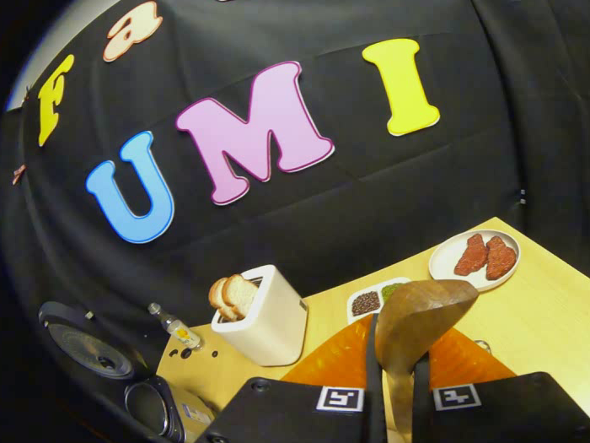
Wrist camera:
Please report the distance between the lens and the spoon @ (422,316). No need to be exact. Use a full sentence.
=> In camera coordinates, the spoon @ (422,316) has a depth of 0.07 m.
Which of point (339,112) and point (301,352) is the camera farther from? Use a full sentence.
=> Between point (339,112) and point (301,352), the greater distance from the camera belongs to point (339,112).
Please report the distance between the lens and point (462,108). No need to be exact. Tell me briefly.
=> The camera depth at point (462,108) is 0.58 m.
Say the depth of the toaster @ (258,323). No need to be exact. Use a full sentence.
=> The range from the camera to the toaster @ (258,323) is 0.46 m.
